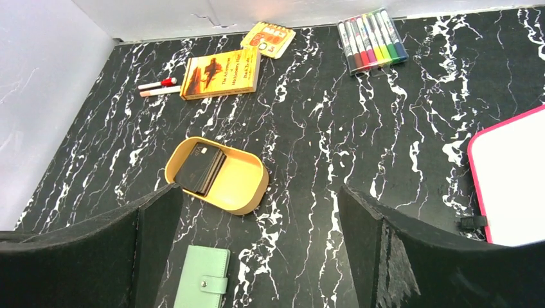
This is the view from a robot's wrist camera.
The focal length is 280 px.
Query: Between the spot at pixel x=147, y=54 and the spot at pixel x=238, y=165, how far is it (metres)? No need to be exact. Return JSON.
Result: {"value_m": 0.48}
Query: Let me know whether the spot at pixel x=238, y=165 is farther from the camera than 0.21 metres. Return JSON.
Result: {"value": true}
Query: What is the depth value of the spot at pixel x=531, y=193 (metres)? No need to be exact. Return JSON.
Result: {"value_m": 0.31}
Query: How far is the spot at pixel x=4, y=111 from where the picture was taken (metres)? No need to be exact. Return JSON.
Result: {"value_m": 0.63}
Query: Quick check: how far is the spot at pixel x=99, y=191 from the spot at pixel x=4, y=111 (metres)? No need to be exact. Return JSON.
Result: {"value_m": 0.30}
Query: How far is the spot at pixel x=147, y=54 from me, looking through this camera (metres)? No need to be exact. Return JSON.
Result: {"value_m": 0.76}
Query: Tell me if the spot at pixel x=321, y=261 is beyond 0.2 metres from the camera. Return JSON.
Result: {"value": true}
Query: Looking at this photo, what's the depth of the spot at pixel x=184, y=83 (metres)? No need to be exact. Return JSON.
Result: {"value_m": 0.63}
